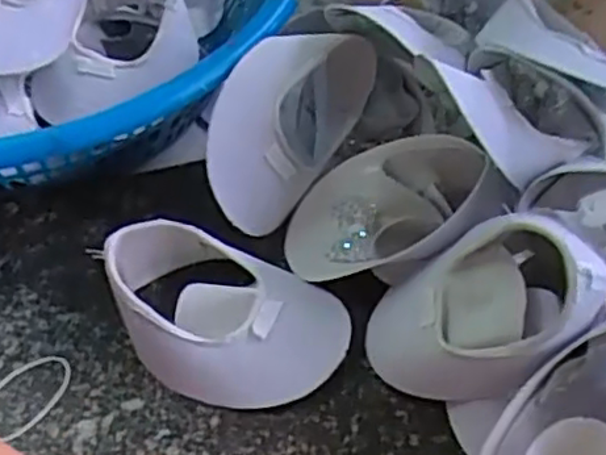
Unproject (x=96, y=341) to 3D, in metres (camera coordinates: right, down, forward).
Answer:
(-0.133, 0.074, 0.512)

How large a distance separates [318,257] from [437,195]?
97mm

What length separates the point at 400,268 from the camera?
52.0 cm

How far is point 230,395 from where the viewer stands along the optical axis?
47.9 cm

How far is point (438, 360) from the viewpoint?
46.0 centimetres

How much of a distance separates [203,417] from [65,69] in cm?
28.4

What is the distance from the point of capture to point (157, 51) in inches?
25.35

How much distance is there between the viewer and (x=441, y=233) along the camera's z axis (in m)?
0.50

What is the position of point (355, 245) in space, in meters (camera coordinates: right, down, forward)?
(0.037, 0.012, 0.540)

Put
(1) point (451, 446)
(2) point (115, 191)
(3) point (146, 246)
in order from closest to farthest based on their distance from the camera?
(1) point (451, 446) < (3) point (146, 246) < (2) point (115, 191)

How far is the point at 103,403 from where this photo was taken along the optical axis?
483 mm

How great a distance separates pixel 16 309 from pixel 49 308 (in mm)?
22

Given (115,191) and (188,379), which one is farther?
(115,191)

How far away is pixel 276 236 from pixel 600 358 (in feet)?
0.79

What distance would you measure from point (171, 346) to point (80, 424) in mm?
69

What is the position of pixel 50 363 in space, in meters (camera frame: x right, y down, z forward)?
(-0.159, 0.086, 0.501)

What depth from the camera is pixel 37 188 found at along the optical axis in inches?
23.55

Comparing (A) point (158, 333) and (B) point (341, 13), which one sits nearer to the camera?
(A) point (158, 333)

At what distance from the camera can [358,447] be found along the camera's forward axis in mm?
461

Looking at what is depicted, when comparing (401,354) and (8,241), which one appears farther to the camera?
(8,241)

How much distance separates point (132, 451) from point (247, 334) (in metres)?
0.10

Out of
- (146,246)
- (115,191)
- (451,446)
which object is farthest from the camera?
(115,191)

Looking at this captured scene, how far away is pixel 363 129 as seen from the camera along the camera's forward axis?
605 millimetres
